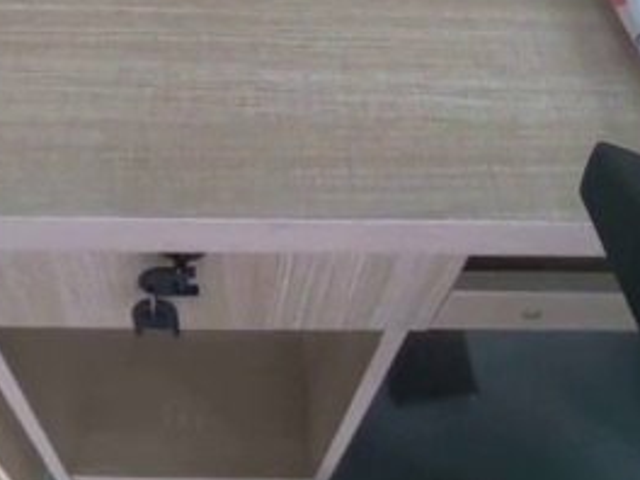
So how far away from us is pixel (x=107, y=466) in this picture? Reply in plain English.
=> That's 83.1 cm.
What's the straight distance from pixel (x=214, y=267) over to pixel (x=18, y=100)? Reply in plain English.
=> approx 12.5 cm
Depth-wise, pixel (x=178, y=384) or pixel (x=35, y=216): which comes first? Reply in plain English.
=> Pixel (x=35, y=216) sits closer.
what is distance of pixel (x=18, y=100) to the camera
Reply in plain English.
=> 35.2 cm from the camera.
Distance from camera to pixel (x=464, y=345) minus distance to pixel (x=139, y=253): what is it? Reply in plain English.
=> Pixel (x=464, y=345) sits 73.4 cm further back.
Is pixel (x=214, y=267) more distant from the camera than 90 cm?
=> No.
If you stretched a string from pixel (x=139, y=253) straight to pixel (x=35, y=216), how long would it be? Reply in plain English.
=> Around 5.6 cm.
